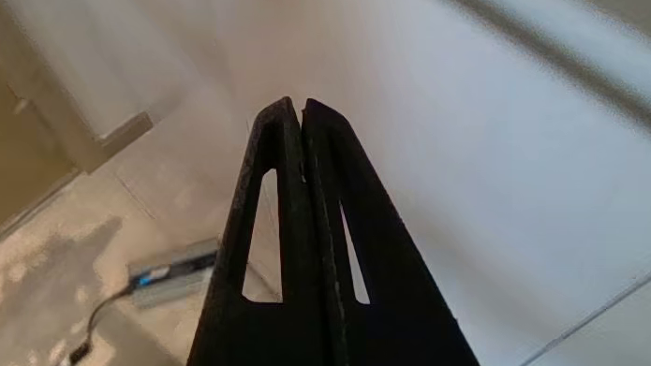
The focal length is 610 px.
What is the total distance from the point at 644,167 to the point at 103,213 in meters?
1.375

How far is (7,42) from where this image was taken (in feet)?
3.376

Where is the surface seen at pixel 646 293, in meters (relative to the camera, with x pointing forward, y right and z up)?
(0.438, 0.213, -0.073)

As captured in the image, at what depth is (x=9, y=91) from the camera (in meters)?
1.119

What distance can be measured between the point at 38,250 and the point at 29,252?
0.94 inches

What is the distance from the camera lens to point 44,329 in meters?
1.355

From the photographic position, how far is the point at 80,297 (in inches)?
54.79

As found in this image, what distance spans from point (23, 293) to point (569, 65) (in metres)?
1.407

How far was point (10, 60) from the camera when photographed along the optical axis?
1057mm

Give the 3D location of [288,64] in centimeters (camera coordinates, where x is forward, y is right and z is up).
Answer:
(58.4, -3.8, 11.6)

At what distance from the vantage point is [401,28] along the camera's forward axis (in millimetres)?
409

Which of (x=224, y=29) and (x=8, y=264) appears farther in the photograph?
(x=8, y=264)

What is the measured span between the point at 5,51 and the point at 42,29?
3.23 inches

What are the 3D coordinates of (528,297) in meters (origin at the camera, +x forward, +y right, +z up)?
(0.571, 0.178, -0.101)

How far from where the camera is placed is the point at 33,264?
1.430m

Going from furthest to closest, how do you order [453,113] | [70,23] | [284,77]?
[70,23], [284,77], [453,113]

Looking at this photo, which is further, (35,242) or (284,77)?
(35,242)

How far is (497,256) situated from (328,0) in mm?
268

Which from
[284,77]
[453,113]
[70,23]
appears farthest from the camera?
[70,23]

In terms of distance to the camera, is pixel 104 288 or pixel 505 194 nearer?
pixel 505 194

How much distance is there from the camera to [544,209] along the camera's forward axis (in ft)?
1.460

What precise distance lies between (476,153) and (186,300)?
1.061 m

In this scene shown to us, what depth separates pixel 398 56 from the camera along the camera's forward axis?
0.435m
